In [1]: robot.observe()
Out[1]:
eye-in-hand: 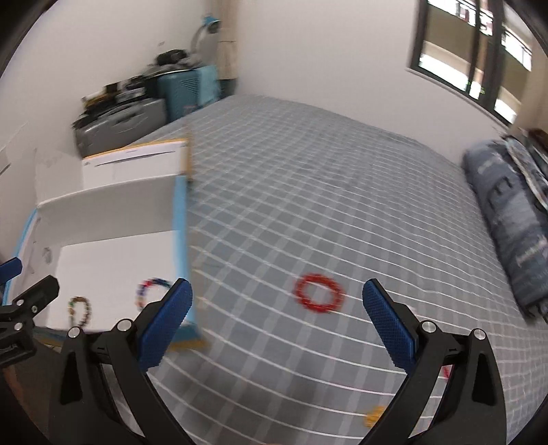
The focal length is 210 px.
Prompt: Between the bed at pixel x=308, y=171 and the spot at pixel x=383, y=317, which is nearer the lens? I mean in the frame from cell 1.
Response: the spot at pixel x=383, y=317

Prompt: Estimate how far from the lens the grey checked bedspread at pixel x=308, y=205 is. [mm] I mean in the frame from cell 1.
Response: About 494 mm.

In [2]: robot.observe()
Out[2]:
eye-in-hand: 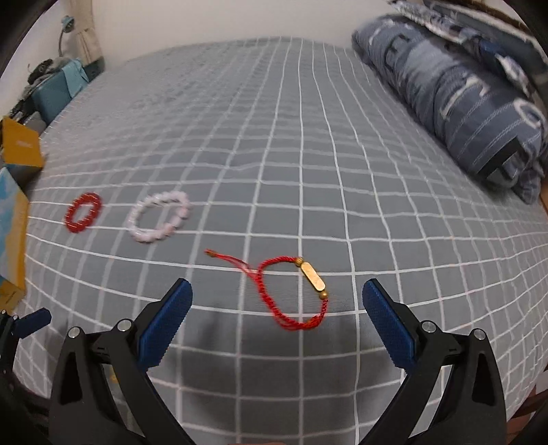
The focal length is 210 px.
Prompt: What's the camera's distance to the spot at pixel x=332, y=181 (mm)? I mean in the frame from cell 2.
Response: Looks like 256 mm.

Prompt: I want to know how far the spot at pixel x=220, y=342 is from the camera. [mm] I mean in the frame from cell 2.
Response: About 146 mm.

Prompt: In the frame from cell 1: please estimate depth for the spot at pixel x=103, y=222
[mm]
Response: Estimated at 292 mm.

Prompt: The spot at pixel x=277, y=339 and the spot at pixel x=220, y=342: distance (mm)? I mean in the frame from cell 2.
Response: Straight line: 46 mm.

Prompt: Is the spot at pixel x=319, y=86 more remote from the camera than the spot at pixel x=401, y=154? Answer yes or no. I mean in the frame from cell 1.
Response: Yes

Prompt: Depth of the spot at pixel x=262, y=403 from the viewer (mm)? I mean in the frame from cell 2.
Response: Somewhere near 119 mm.

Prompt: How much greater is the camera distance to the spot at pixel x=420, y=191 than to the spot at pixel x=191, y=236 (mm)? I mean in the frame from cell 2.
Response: It's 53 mm deeper.

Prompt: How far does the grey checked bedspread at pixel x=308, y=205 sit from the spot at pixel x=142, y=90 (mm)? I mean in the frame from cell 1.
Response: Best guess: 943 mm.

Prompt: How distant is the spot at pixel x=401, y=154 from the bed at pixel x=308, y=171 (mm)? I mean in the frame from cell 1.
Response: roughly 523 mm

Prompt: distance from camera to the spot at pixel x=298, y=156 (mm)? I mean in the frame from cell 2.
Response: 285 mm or so.

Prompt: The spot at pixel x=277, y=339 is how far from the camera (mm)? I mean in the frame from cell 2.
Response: Around 151 mm.

